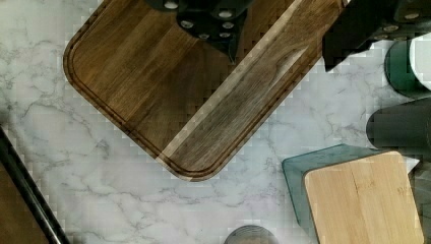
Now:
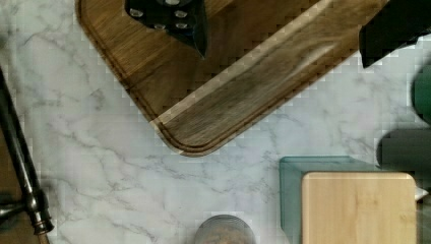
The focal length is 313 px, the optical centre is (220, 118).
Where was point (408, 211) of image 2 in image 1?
[403, 184]
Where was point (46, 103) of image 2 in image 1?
[57, 164]
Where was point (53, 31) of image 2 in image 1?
[48, 96]
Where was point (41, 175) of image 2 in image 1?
[66, 231]
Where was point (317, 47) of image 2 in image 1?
[291, 53]
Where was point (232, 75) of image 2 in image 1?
[220, 97]
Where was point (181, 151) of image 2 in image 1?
[190, 178]
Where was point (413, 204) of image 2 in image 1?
[406, 177]
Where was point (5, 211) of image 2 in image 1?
out of view
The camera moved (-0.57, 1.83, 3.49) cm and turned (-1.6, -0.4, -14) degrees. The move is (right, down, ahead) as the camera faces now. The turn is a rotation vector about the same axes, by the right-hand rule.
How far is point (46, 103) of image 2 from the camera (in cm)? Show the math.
In image 1: (57, 164)
Lens distortion: small
Corrected for the turn = (57, 164) rotated by (1.6, 0.4, 14) degrees = (55, 115)
Disparity in y = 115 - 103 = 12 px
Pixels from centre = 115 - 118 = -3 px
Depth = (focal length · move down - pixels from centre · move ahead) / disparity = (313 · 1.83 - (-3) · 3.49) / 12 = (572.79 - (-10.47)) / 12 = 583.26 / 12 = 48.6 cm
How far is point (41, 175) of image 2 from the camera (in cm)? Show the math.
In image 1: (66, 231)
Lens distortion: small
Corrected for the turn = (66, 231) rotated by (1.6, 0.4, 14) degrees = (48, 181)
Disparity in x = 48 - 41 = 7 px, too small to triangulate
Estimated depth ≈ 48.0 cm
